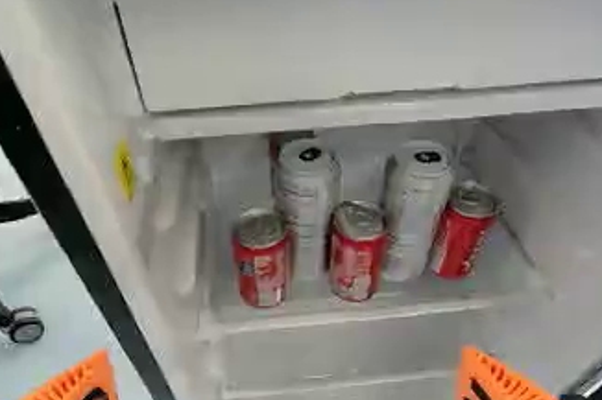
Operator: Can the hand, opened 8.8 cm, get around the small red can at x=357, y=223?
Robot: Yes
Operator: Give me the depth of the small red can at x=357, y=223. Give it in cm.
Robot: 43.1 cm
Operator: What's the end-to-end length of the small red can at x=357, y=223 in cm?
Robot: 10.5 cm
